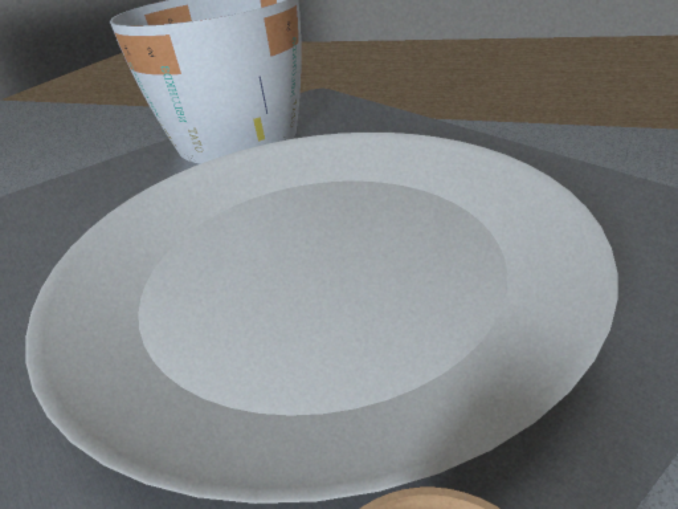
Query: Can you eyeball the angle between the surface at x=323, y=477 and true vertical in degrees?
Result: 66°
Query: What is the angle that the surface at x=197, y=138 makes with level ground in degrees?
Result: 76°
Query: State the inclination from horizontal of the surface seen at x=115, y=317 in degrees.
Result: 21°
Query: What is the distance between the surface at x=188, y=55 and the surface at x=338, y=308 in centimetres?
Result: 21cm
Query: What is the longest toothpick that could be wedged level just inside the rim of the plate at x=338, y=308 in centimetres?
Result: 26cm
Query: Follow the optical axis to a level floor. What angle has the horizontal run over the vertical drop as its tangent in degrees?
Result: 55°
